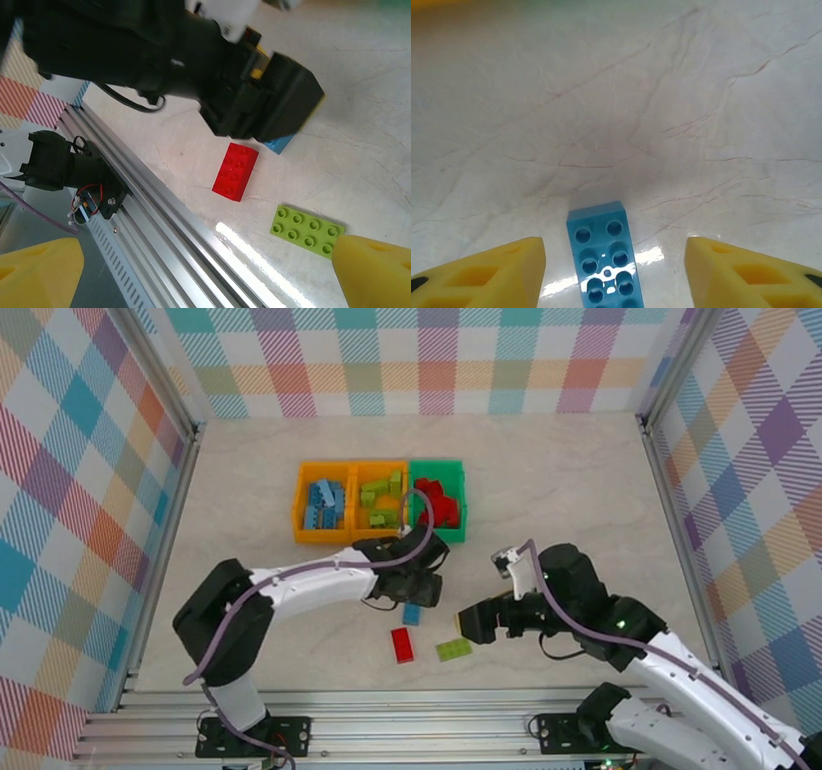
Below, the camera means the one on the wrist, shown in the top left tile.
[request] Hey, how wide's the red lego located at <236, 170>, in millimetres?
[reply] 36
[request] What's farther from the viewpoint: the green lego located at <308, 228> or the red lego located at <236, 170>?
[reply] red lego
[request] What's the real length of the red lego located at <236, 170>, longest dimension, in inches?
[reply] 2.5
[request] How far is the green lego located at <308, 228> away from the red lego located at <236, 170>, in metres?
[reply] 0.097
